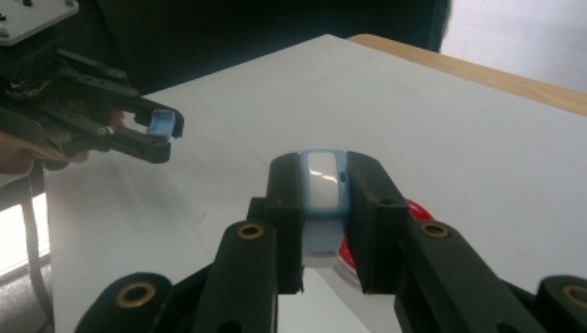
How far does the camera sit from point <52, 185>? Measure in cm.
Approx. 33.6 centimeters
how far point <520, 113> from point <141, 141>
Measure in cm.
Approx. 38.4 centimeters
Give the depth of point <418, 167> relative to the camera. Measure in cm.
Approx. 30.4 centimeters
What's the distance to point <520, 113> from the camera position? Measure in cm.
Approx. 35.5 centimeters
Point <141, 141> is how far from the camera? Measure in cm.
Approx. 23.0 centimeters
